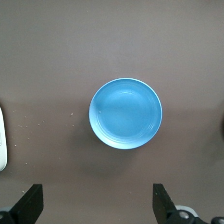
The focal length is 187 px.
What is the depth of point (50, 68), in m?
0.504
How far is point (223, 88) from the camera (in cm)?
51.2
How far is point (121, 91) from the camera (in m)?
0.510
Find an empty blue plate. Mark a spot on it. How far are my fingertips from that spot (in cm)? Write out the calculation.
Where the fingertips would meet: at (98, 187), depth ~ 16.4 cm
Empty blue plate: at (125, 112), depth ~ 52.5 cm
Ahead = object depth - fingertip depth = 52.5 - 16.4 = 36.1 cm
Right of the fingertips ~ 5.3 cm
Down from the fingertips ~ -7.6 cm
Straight-line distance = sqrt(ahead**2 + right**2 + down**2) = sqrt(36.1**2 + 5.3**2 + (-7.6)**2) = 37.3 cm
